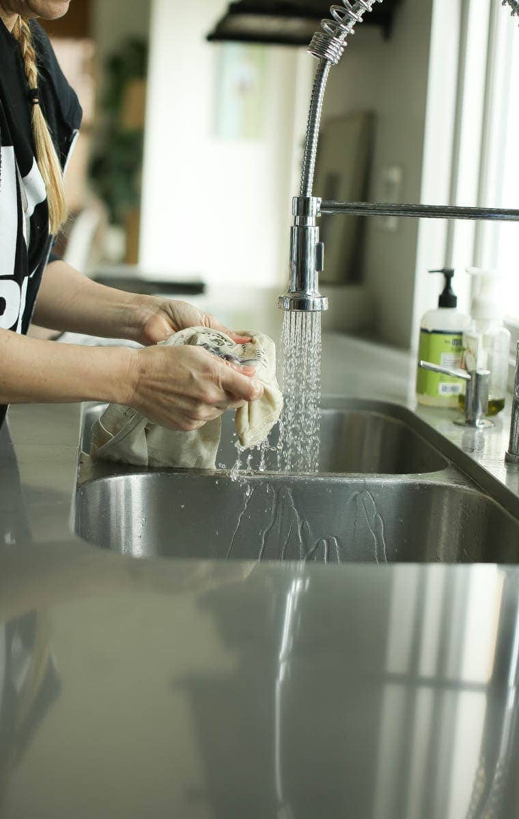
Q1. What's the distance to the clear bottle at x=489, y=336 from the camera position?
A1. about 1.76 metres

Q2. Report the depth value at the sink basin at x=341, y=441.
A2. about 1.89 metres

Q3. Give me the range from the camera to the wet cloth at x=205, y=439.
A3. about 1.54 metres

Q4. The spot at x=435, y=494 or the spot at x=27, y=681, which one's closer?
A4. the spot at x=27, y=681

